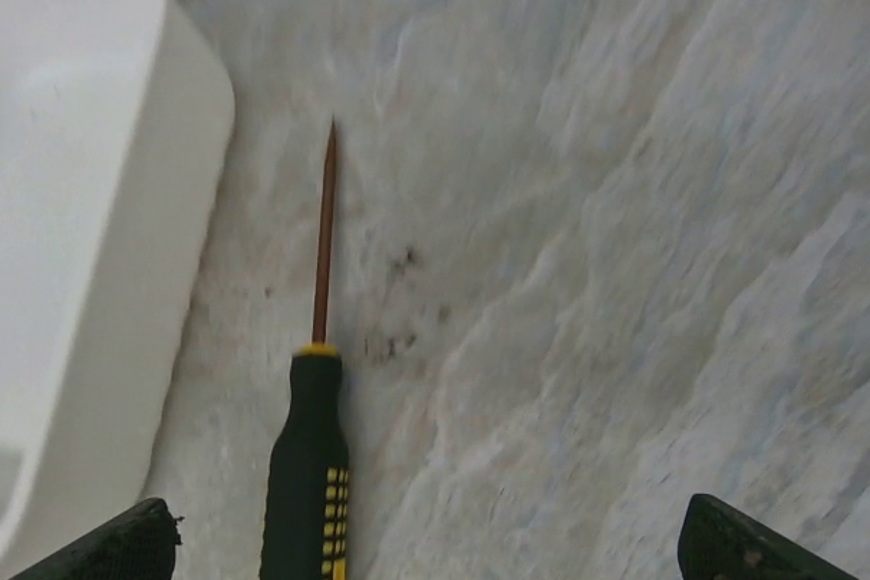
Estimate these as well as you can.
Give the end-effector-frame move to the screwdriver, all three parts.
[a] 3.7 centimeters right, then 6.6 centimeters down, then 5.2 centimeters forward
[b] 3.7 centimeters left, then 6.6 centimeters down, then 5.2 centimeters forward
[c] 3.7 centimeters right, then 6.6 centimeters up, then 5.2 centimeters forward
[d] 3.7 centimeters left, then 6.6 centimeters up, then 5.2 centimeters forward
[b] 3.7 centimeters left, then 6.6 centimeters down, then 5.2 centimeters forward
